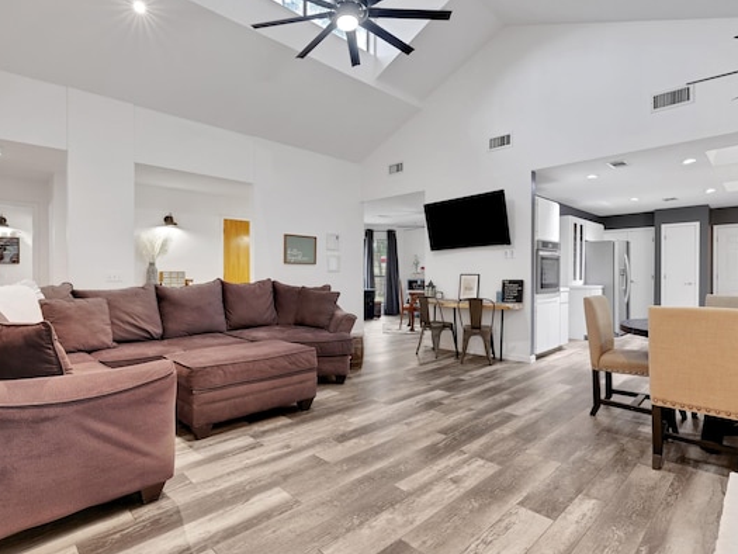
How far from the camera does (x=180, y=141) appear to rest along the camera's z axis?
5096mm

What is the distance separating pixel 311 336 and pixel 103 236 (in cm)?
273

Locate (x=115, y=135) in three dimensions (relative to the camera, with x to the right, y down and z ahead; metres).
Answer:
(-2.92, -1.62, 4.57)

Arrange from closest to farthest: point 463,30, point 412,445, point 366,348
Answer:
point 412,445 → point 463,30 → point 366,348

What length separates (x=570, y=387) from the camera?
4.02m

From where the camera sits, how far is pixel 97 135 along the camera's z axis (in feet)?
14.6

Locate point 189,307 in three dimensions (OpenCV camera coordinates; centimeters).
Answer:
(-180, 30, 395)

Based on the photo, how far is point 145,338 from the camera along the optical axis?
3.62m

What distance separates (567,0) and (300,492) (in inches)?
200

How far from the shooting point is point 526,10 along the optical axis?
4685mm

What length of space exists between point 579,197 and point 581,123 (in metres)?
2.37

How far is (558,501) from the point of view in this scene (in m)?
1.96

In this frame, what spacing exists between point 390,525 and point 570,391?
2.81 m

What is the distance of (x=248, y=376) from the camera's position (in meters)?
2.81

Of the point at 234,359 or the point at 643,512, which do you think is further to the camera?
the point at 234,359

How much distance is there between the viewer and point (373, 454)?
2427mm

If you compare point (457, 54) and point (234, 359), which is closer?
point (234, 359)

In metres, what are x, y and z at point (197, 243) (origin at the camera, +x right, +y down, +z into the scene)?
(-3.07, -0.58, 7.10)

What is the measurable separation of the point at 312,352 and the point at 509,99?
420 centimetres

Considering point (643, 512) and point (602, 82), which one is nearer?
point (643, 512)

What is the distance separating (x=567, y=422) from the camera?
3.04 meters

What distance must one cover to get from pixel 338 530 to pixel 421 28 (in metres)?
5.32

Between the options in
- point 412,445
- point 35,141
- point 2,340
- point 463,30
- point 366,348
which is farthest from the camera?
point 366,348
